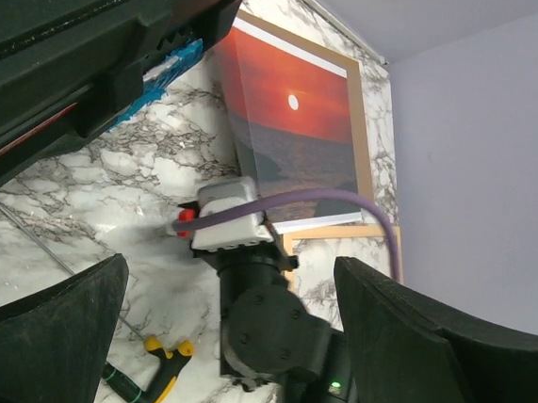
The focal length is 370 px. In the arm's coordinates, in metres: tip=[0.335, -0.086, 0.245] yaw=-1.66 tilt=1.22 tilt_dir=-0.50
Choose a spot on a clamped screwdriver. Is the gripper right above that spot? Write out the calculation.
Clamped screwdriver: at (146, 399)
Where the gripper would land: (37, 274)
Gap right in the picture ~ 0.103 m
Gap up in the picture ~ -0.118 m
Picture right, in the arm's axes = (cos(yaw), sin(yaw)) = (cos(-1.66), sin(-1.66)) = (-0.089, -0.996)
Picture up, in the arm's axes = (-sin(yaw), cos(yaw)) = (0.996, -0.089)
Move = gap right * picture right + gap up * picture up = 0.103 * (-0.089, -0.996) + (-0.118) * (0.996, -0.089) = (-0.127, -0.092) m
Target = tip + move = (0.335, -0.086) + (-0.127, -0.092) = (0.208, -0.178) m
Distance to move = sqrt((-0.127)**2 + (-0.092)**2) = 0.157 m
Lined up (within 0.02 m)? 0.157 >= 0.02, so no
